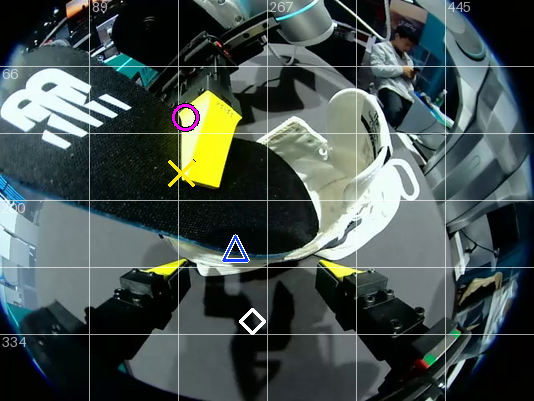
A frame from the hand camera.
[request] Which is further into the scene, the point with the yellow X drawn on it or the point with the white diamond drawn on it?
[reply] point with the white diamond drawn on it
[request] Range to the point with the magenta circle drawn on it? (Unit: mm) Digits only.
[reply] 68
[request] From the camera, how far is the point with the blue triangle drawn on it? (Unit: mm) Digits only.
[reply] 77
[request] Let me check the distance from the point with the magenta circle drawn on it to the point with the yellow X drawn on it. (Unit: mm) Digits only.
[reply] 27
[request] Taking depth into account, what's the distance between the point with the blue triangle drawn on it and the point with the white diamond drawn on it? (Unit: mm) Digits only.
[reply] 140
